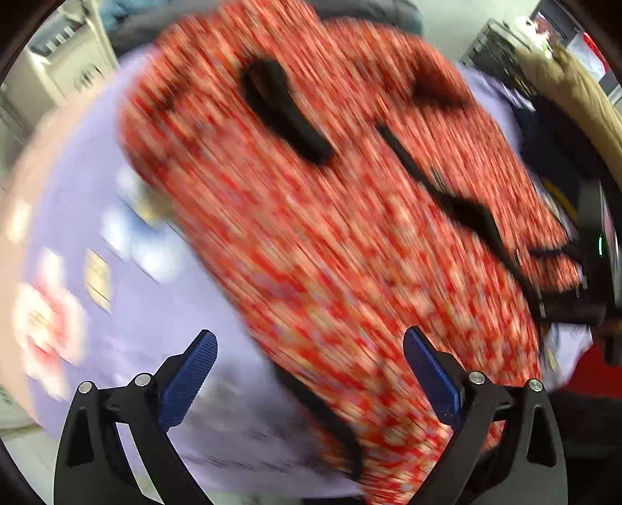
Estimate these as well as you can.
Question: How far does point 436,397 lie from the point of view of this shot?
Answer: ~6.9 centimeters.

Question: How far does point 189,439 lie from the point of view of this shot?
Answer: ~11.9 centimeters.

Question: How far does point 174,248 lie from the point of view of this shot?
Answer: ~15.6 centimeters.

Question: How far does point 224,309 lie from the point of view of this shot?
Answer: ~14.9 centimeters.

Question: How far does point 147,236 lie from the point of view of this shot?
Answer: ~15.6 centimeters.

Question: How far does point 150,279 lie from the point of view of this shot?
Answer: ~14.7 centimeters.

